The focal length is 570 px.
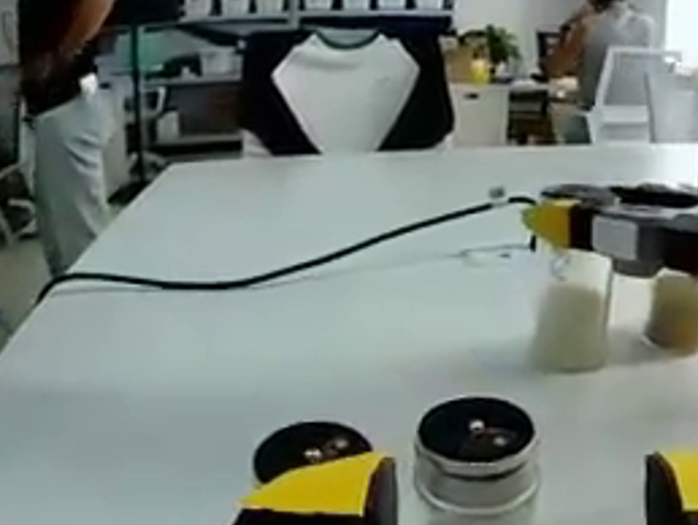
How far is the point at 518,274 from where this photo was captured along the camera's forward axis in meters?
0.53

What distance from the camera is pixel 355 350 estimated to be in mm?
423

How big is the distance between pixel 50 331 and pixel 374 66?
3.097 ft

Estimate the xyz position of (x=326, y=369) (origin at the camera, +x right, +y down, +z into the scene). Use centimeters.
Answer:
(-1.9, 7.5, 40.3)

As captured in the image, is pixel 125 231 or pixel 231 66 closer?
pixel 125 231

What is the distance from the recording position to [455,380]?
37.6 centimetres

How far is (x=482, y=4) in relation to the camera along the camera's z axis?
15.358 ft

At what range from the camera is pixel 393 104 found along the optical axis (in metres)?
1.20

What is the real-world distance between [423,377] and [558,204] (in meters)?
0.15

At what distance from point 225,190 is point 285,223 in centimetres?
21.4

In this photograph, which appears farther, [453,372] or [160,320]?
[160,320]

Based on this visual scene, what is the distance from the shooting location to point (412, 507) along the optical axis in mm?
271

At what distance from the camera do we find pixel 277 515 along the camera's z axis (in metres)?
0.10

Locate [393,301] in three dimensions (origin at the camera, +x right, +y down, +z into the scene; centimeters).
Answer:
(3.9, 3.4, 49.9)

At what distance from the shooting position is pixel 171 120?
4.81 meters

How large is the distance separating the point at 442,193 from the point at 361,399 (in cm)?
50.8

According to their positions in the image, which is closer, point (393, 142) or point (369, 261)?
point (369, 261)
